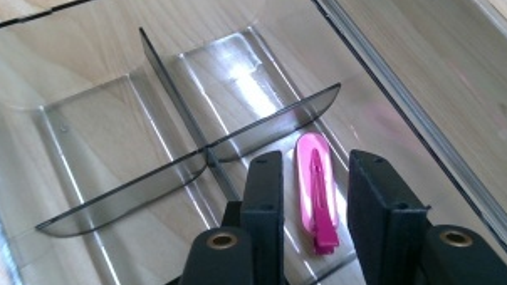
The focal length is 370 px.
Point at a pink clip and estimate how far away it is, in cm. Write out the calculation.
Pixel: (311, 148)
Endpoints: (301, 195), (333, 192)
Size in pixels = √((333 − 301)² + (195 − 192)²) = 32 px
True size ≈ 1.3 cm
Depth = focal length × true size ÷ size in pixels = 370 × 1.3 ÷ 32 = 15.0 cm
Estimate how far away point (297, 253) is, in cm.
14.3
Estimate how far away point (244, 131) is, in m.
0.14
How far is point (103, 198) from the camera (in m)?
0.12
